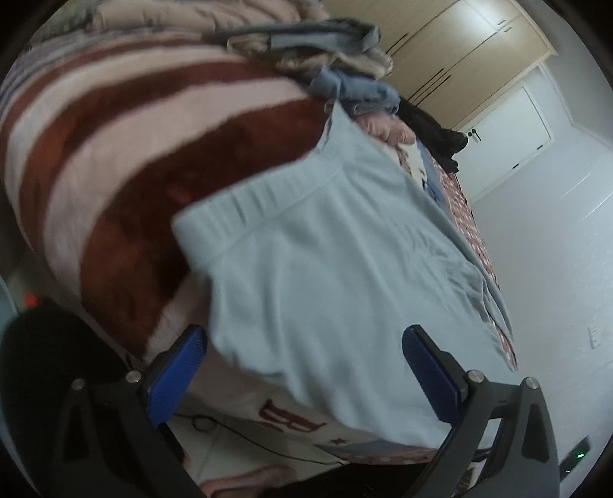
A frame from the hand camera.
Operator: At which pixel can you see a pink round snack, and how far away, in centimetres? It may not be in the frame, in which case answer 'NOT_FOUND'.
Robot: NOT_FOUND
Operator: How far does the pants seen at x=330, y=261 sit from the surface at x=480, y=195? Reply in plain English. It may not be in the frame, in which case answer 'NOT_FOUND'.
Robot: Just about 320.3 centimeters.
